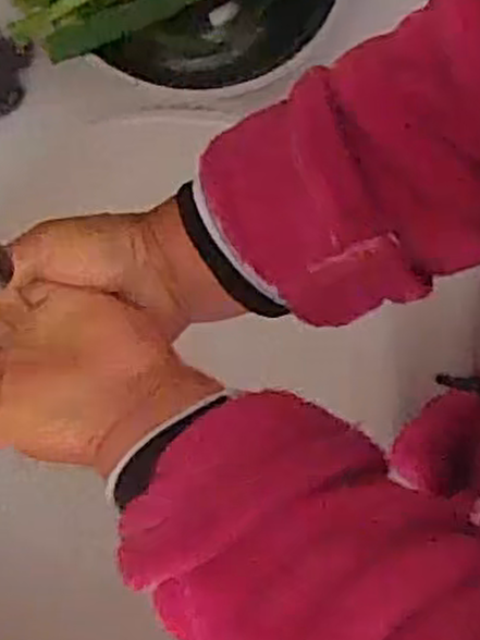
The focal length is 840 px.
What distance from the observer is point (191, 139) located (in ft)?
1.969

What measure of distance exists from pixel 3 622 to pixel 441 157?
36.6 centimetres

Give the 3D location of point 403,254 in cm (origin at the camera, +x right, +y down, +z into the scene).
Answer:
(6.8, -2.8, 36.8)

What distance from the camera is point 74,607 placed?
0.511 metres

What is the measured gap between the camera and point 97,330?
1.268ft

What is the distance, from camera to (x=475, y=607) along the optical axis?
282mm

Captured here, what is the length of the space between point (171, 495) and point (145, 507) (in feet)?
0.042

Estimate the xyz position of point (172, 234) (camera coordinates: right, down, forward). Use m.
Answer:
(-0.034, -0.042, 0.417)

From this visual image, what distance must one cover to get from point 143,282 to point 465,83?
171mm

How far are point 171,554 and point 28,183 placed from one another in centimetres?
34.7

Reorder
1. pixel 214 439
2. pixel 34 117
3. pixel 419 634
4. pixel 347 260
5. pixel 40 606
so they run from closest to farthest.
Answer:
pixel 419 634, pixel 214 439, pixel 347 260, pixel 40 606, pixel 34 117

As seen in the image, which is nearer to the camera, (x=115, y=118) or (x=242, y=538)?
(x=242, y=538)

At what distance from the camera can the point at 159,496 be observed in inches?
12.63

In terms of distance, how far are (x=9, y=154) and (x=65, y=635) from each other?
1.042 ft

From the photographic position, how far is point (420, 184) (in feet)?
1.152

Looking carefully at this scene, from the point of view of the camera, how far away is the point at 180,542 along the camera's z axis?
31.1 cm

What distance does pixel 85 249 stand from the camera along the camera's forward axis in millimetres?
414

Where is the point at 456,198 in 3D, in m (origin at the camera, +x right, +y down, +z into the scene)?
(0.086, -0.048, 0.351)

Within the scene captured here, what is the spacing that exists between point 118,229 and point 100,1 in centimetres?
18.5

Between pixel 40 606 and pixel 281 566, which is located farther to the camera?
pixel 40 606

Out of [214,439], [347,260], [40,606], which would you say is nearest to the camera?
[214,439]

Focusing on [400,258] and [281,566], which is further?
[400,258]

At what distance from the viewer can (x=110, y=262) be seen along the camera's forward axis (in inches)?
16.27
